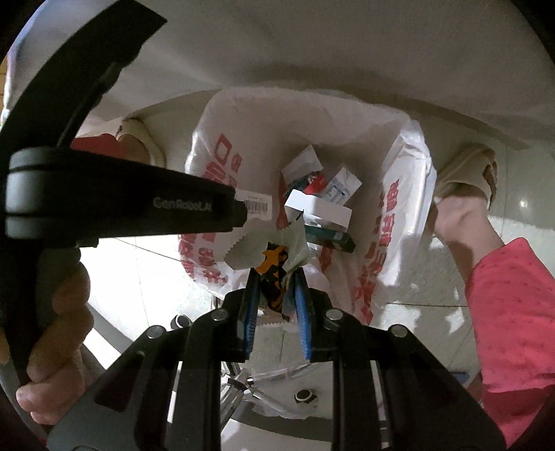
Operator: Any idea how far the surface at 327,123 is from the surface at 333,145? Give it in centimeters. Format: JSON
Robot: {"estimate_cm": 6.4}
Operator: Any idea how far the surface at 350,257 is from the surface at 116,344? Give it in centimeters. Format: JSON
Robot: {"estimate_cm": 111.5}
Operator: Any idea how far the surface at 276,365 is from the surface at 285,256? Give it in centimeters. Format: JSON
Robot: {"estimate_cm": 47.5}
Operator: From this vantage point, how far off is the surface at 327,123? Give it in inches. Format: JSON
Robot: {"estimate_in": 8.9}
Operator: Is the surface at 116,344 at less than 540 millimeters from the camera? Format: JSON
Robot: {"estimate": false}
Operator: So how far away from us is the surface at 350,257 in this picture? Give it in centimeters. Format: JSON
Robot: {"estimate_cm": 29.3}
